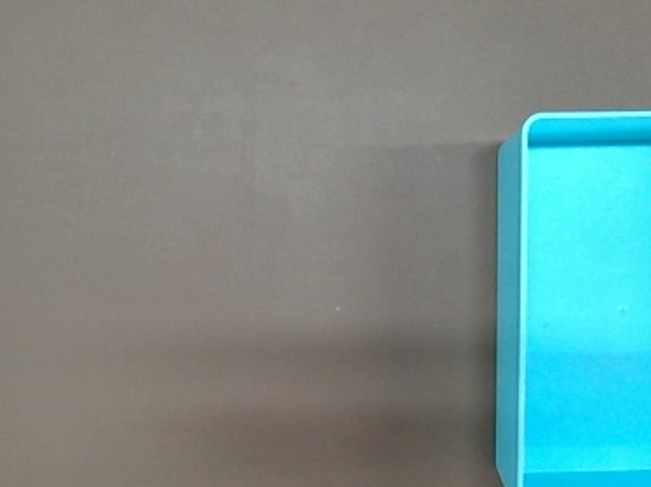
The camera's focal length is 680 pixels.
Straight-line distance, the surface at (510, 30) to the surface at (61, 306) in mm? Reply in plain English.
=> Estimated: 460 millimetres.
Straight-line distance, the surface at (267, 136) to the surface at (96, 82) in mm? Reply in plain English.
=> Estimated: 154 millimetres.
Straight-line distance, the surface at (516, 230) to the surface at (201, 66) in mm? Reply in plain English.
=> Estimated: 297 millimetres.
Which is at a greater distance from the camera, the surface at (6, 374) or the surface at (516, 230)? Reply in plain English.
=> The surface at (6, 374) sits farther back.
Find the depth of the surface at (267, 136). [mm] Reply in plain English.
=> The camera is 591 millimetres from the surface at (267, 136).
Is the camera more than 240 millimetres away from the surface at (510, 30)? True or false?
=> true
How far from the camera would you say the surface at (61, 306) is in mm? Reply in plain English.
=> Roughly 596 millimetres from the viewpoint.
